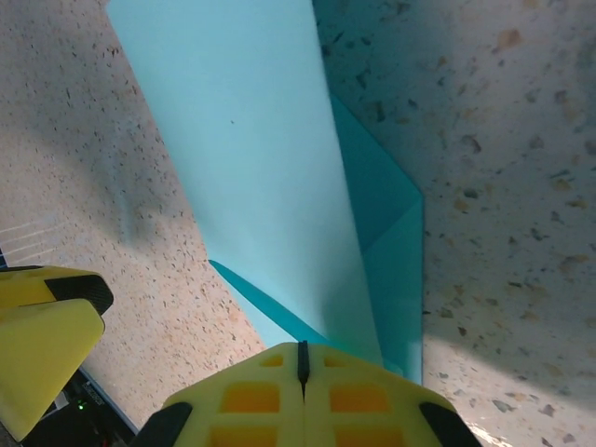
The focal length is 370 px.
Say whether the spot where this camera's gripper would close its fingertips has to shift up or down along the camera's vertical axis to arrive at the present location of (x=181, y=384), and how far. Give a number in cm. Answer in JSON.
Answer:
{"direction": "down", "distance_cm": 6.5}

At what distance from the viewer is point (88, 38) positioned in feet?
0.53

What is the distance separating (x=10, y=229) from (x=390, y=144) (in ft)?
1.62

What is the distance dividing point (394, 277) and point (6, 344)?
0.369 feet

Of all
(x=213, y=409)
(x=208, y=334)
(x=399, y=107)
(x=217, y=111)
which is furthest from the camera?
(x=208, y=334)

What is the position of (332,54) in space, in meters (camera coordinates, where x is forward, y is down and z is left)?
(0.088, -0.042, -0.008)

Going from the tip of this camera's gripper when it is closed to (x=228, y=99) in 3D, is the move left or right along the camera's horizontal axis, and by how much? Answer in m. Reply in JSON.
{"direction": "left", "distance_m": 0.022}

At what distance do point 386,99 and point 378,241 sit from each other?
0.115 feet

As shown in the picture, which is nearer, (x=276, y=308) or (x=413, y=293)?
(x=413, y=293)

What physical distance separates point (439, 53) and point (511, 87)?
16 millimetres

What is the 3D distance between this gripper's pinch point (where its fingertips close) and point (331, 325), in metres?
0.02

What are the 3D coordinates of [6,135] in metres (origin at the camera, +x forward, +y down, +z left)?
(0.299, -0.076, 0.243)

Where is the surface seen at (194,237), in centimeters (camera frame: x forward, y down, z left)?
(15.8, 0.4, 4.6)

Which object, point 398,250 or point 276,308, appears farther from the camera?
point 276,308

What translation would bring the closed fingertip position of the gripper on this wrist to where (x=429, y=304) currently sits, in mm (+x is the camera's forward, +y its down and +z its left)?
(1, -15, -32)

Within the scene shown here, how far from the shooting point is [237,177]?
0.12 m

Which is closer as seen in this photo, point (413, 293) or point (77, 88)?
point (413, 293)

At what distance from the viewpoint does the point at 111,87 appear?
0.531ft

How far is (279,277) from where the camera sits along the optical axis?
0.12 meters

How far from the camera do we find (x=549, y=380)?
8.0 centimetres

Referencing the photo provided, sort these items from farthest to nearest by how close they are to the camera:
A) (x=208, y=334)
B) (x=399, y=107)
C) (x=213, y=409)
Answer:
(x=208, y=334)
(x=399, y=107)
(x=213, y=409)

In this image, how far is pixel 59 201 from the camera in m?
0.27

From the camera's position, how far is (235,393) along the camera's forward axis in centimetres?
6.9

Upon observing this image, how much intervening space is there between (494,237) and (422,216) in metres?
0.02

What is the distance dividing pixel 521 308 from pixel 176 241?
0.14 m

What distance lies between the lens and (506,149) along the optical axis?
0.07 metres

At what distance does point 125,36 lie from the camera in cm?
14.0
